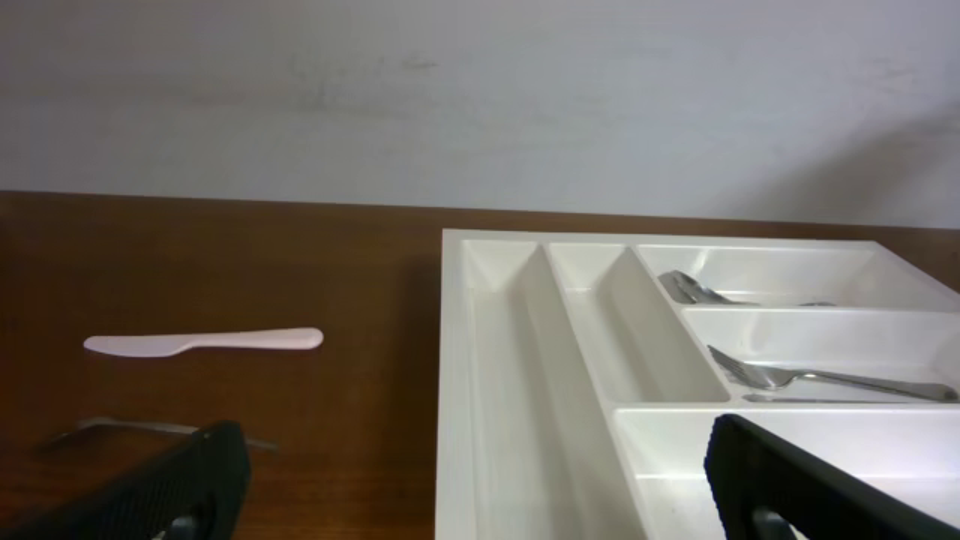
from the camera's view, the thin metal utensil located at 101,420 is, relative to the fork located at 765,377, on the left.
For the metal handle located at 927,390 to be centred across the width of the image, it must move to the left.
